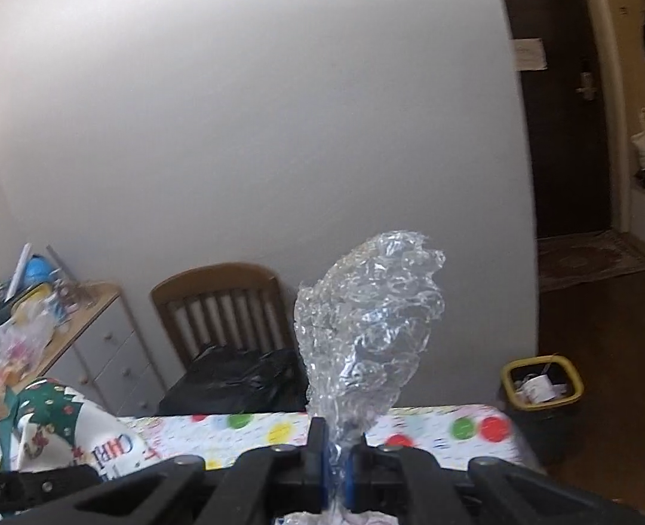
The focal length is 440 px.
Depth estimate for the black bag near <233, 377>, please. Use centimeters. 119.3 centimeters
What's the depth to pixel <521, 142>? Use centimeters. 108.0 centimeters
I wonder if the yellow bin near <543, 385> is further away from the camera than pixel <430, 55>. yes
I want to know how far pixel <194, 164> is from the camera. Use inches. 47.0 inches
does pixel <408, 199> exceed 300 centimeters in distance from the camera no
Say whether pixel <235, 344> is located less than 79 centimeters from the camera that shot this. no
